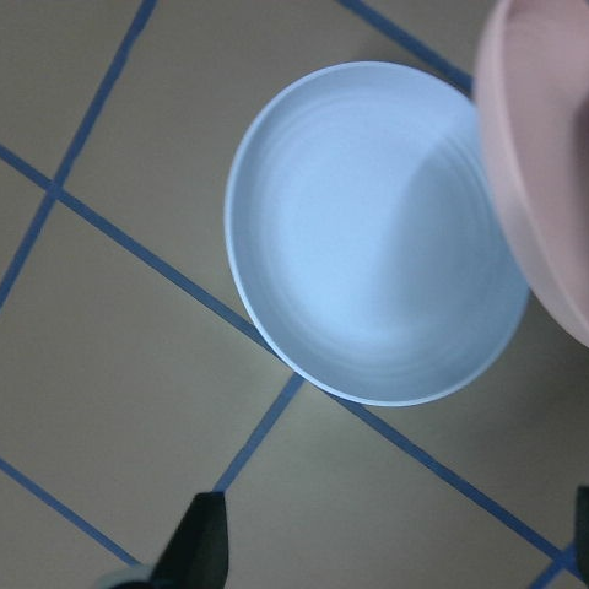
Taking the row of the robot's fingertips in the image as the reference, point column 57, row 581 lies below it.
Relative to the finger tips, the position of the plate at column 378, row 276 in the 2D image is higher.
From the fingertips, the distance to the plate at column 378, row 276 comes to 23.5 cm.
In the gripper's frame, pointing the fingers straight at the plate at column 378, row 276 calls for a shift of 0.3 cm right and 4.5 cm up.
